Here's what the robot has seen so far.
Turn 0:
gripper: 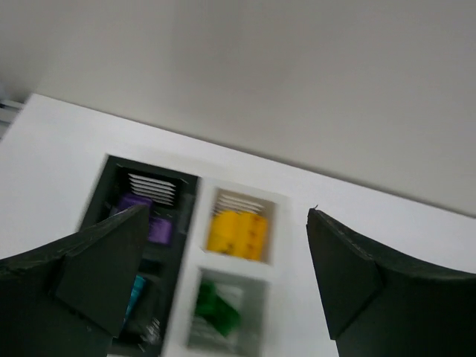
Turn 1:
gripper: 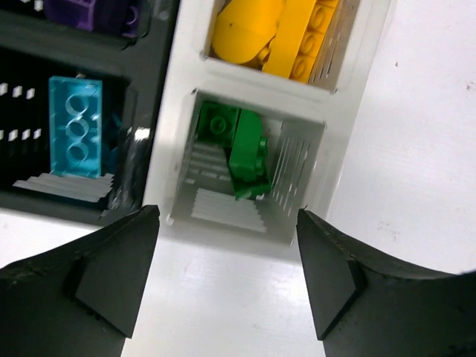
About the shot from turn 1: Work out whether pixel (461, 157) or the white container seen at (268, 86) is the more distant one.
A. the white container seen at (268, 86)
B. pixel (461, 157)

B.

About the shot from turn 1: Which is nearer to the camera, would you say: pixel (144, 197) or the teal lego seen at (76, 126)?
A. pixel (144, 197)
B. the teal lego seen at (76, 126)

A.

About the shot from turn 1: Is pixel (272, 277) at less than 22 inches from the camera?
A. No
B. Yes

B.

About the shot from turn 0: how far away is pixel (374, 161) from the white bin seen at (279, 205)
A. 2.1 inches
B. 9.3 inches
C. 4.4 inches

B.

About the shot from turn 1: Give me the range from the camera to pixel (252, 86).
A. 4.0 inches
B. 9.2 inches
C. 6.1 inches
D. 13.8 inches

C.

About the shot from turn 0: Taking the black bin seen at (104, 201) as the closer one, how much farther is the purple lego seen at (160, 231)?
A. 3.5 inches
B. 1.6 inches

A.

